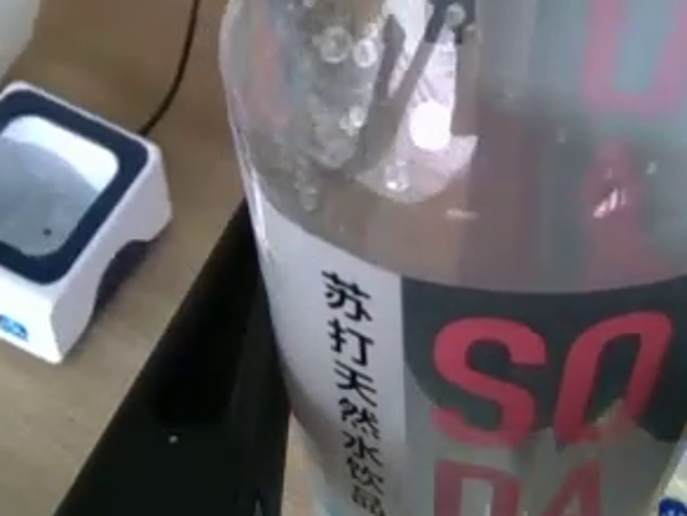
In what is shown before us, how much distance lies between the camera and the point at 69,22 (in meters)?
0.531

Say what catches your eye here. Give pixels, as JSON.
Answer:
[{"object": "bottle", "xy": [533, 231]}]

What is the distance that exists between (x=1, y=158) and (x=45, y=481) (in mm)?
162

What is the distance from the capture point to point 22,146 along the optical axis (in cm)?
40.3

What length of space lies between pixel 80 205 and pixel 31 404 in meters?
0.104

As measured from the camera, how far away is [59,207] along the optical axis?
38.9 cm

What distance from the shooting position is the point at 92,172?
400 mm

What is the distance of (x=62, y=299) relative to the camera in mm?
376

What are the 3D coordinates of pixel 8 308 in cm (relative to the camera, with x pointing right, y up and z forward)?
(-15.9, -2.4, 38.1)

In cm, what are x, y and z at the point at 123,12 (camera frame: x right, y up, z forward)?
(-15.3, 17.3, 54.5)

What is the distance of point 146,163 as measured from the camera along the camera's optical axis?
404 millimetres

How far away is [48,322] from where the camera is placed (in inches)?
14.82

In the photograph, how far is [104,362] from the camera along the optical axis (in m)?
0.419
